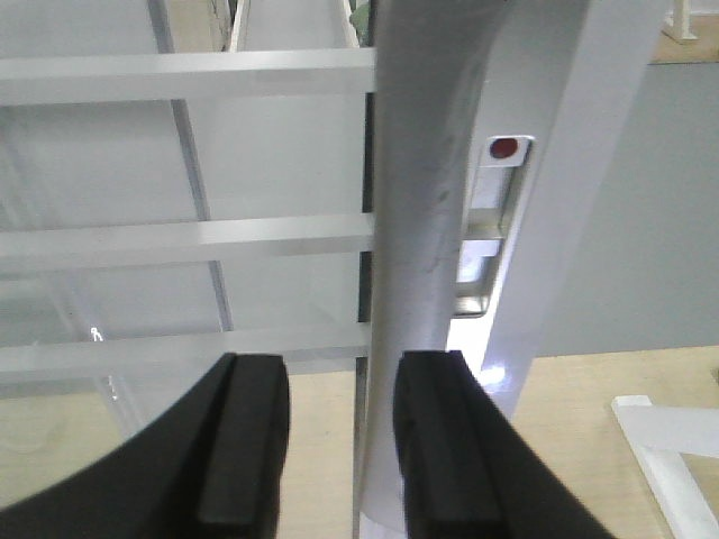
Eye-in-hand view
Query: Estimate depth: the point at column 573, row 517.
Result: 7.3 cm
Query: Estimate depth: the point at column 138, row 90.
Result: 19.2 cm
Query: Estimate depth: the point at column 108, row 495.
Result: 7.3 cm
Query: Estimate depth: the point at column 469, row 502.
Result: 7.6 cm
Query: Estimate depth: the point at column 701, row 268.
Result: 144.7 cm
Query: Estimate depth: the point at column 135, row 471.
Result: 7.9 cm
